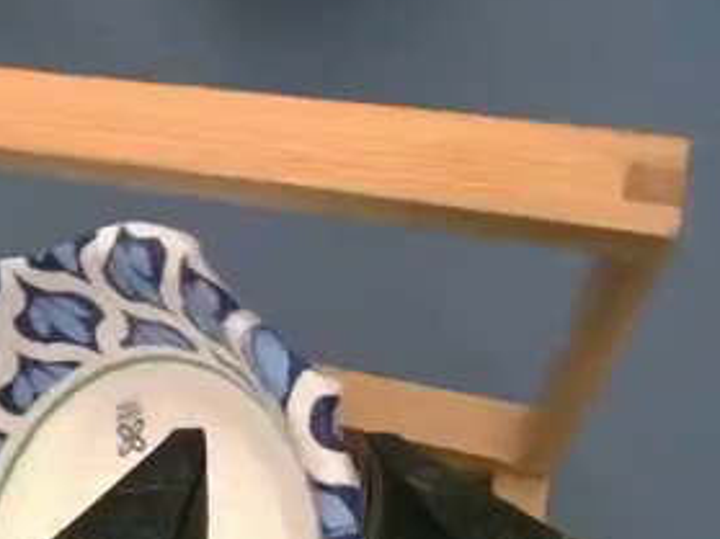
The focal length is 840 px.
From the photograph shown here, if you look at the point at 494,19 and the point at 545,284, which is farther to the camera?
the point at 494,19

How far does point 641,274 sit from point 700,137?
0.735 ft

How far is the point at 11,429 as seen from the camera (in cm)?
24.8

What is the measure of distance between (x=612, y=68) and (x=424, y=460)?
13.00 inches

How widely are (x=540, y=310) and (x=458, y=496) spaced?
0.253m

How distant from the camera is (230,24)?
41.7cm

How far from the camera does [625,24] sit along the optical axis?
0.403m

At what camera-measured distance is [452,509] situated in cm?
8.2

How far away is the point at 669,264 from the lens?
13.39 inches

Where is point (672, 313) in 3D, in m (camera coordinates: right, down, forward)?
(0.111, 0.017, 0.330)

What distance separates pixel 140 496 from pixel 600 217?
4.14 inches

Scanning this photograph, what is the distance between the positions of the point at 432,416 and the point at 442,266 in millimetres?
78

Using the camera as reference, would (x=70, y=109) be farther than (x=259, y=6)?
No

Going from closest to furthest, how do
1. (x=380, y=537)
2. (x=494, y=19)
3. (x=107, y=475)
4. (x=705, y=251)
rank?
(x=380, y=537)
(x=107, y=475)
(x=705, y=251)
(x=494, y=19)

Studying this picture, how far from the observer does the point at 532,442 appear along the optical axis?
0.863 ft

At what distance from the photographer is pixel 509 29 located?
0.406 m

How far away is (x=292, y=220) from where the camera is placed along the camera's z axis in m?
0.356

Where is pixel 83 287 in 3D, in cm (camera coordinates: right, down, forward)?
(-8.5, 0.5, 24.9)

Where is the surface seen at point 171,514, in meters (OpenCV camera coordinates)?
(-0.018, 0.023, 0.076)

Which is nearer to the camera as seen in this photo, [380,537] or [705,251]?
[380,537]

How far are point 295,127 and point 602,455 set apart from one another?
18.6 centimetres

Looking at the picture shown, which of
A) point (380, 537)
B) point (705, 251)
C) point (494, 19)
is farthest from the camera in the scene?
point (494, 19)

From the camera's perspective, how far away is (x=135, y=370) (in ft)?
0.830
